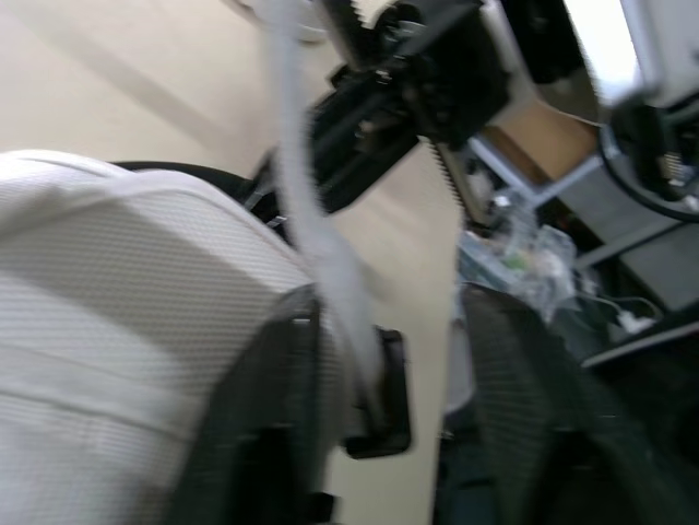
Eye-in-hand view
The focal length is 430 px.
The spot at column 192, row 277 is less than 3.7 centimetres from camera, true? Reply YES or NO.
NO
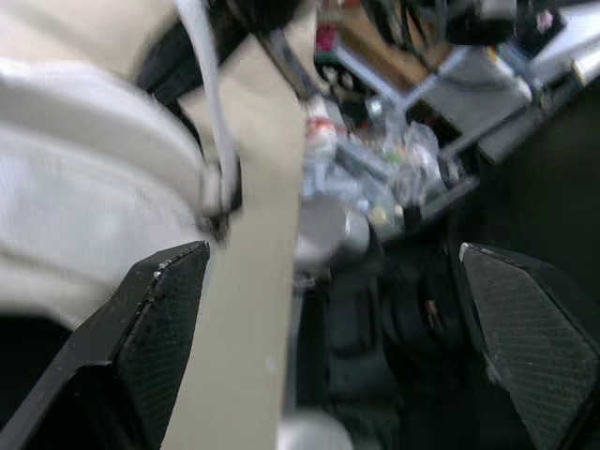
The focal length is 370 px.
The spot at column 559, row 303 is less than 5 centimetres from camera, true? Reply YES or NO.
NO
